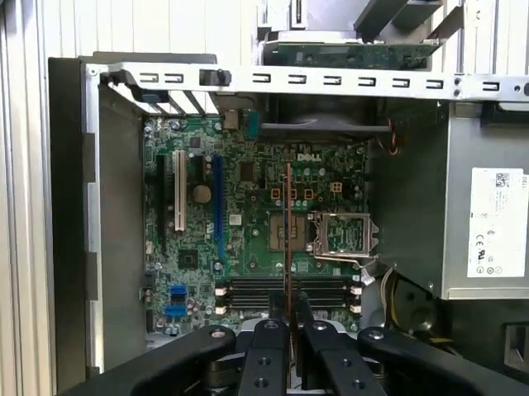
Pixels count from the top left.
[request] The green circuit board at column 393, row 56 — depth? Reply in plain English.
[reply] Roughly 12.3 inches from the viewpoint.
